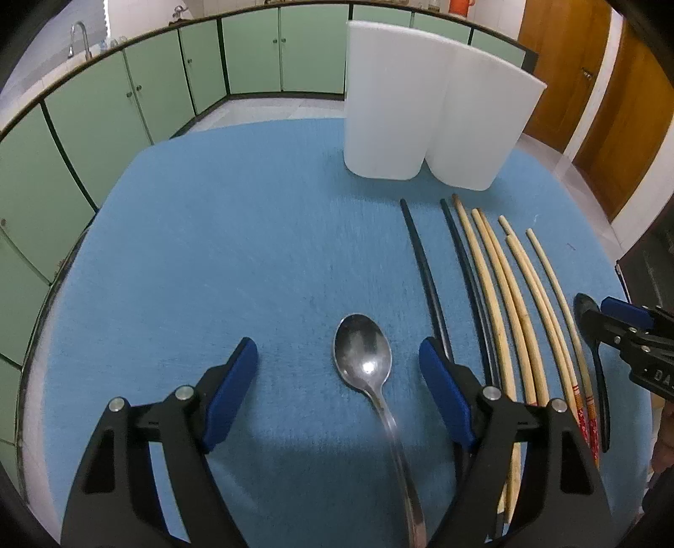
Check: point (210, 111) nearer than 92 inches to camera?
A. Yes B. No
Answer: A
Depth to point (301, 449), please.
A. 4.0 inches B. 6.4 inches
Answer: A
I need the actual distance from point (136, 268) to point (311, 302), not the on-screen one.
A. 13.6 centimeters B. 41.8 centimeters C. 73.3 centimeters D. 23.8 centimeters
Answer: A
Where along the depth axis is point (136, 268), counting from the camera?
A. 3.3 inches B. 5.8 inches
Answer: B
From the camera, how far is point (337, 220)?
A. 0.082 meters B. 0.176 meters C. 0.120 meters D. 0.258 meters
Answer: B
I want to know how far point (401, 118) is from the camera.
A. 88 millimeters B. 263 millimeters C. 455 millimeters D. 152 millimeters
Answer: D
